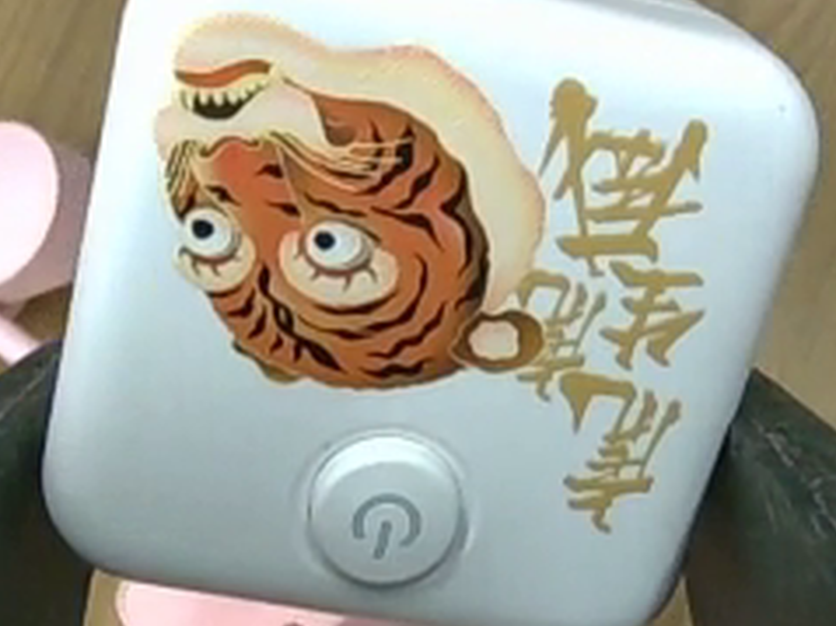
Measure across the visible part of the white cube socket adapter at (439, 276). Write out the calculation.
Physical size ≈ 5.4 cm
Edges: (93, 207), (755, 339)
Apparent size = sqrt((755 - 93)^2 + (339 - 207)^2) = 675 px
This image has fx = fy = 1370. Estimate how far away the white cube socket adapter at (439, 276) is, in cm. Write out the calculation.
Distance from the camera = focal length * physical size / apparent size = 1370 * 5.4 / 675 = 11.0 cm
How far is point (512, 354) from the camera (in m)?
0.11
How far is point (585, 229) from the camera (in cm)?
10.9
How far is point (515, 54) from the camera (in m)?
0.10
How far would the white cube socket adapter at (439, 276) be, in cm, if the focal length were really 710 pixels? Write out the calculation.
Distance from the camera = focal length * physical size / apparent size = 710 * 5.4 / 675 = 5.7 cm
